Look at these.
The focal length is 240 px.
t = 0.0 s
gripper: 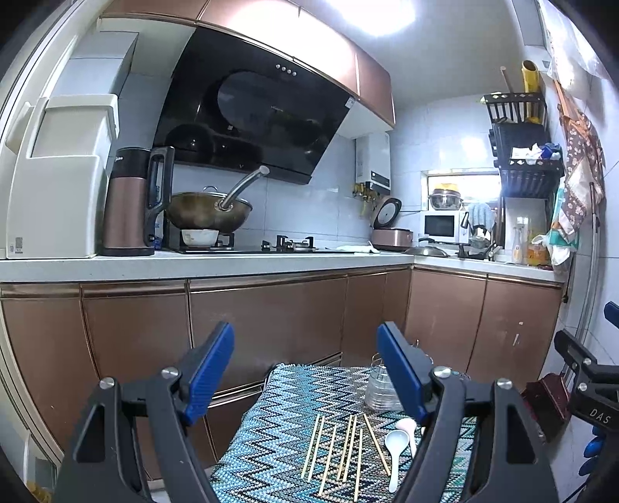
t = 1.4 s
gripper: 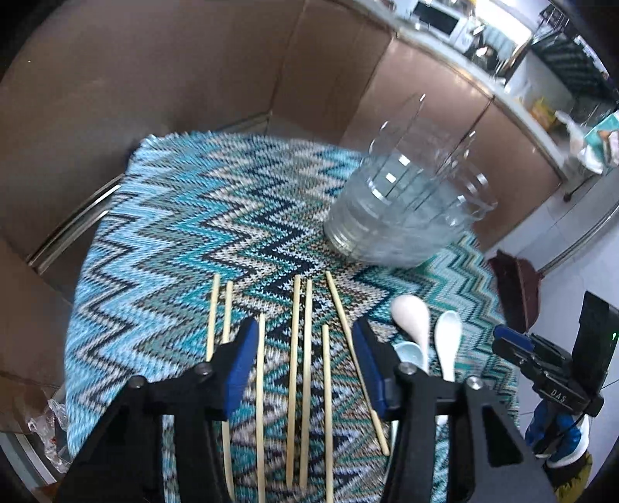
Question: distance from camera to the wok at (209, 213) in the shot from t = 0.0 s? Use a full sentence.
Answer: The distance from the camera to the wok at (209, 213) in the shot from t = 0.0 s comes out to 0.682 m.

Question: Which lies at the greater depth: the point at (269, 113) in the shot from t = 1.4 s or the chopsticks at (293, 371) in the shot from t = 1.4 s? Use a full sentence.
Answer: Of the point at (269, 113) in the shot from t = 1.4 s and the chopsticks at (293, 371) in the shot from t = 1.4 s, the one sitting further away is the point at (269, 113) in the shot from t = 1.4 s.

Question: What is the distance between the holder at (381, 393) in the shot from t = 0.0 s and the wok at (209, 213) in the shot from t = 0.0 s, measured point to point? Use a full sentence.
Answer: A string stretched from the holder at (381, 393) in the shot from t = 0.0 s to the wok at (209, 213) in the shot from t = 0.0 s would measure 0.688 m.

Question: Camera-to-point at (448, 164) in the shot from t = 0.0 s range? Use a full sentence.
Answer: The distance from the camera to the point at (448, 164) in the shot from t = 0.0 s comes out to 1.547 m.

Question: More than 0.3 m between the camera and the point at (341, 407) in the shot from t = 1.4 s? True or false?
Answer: False

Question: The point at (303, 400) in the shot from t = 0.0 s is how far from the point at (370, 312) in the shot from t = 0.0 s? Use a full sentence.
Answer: The point at (303, 400) in the shot from t = 0.0 s lies at a distance from the point at (370, 312) in the shot from t = 0.0 s of about 0.583 m.

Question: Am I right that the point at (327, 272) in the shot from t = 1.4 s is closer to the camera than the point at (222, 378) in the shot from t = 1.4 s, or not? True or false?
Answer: False

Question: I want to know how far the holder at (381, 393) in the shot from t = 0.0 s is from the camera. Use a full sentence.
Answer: The holder at (381, 393) in the shot from t = 0.0 s has a depth from the camera of 0.467 m.

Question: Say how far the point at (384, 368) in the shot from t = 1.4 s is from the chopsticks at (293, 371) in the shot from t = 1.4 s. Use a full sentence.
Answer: From the point at (384, 368) in the shot from t = 1.4 s to the chopsticks at (293, 371) in the shot from t = 1.4 s it is 0.124 m.

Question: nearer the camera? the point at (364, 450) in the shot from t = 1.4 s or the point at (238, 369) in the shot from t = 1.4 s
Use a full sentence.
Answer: Looking at the point at (364, 450) in the shot from t = 1.4 s and the point at (238, 369) in the shot from t = 1.4 s, the camera sits closer to the point at (238, 369) in the shot from t = 1.4 s.

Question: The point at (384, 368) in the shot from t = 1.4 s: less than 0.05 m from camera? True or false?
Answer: False

